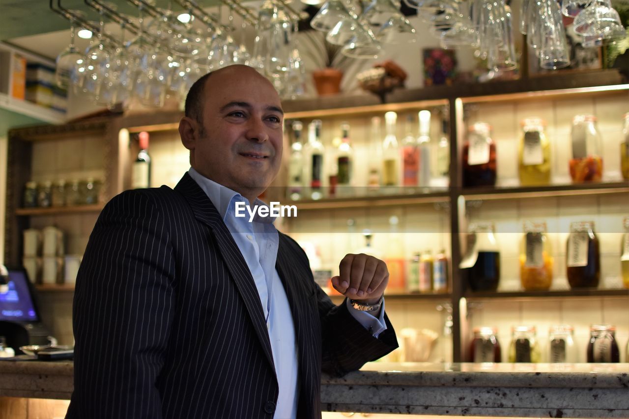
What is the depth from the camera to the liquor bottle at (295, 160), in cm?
349.4
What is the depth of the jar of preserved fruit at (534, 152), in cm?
311.3
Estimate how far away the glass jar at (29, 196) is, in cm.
408.6
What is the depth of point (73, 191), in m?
4.000
